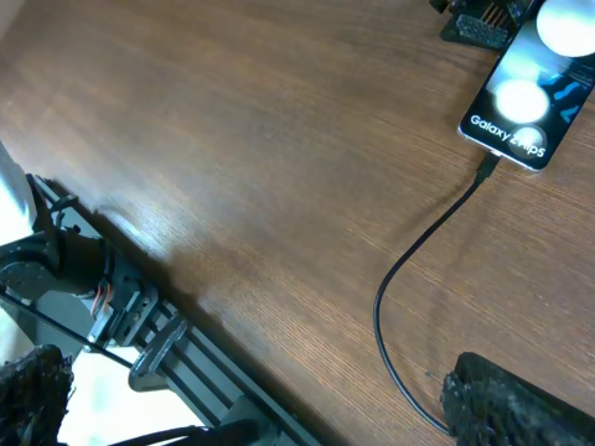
The surface at (93, 309) is it farther from camera than the surface at (523, 26)? (Y/N)
Y.
How much distance separates the camera from the surface at (234, 30)?
Somewhere near 48.4 cm.
Range to the surface at (314, 304)?
36.0 cm from the camera.
Depth reading at the surface at (130, 233)?
45.9 cm from the camera.
Give me the range from the camera to the surface at (533, 31).
I'd say 33.6 cm.
How much is the distance from the surface at (234, 30) to the surface at (93, 309)?
About 36.2 cm.
distance from camera to the surface at (282, 288)?
Its depth is about 37.5 cm.
Estimate the true distance between the surface at (533, 31) and the surface at (282, 288).
Roughly 29.7 cm in a straight line.
